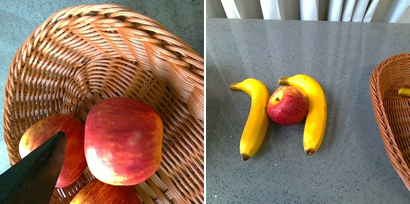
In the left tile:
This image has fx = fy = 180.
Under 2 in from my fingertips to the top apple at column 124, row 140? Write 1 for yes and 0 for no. 1
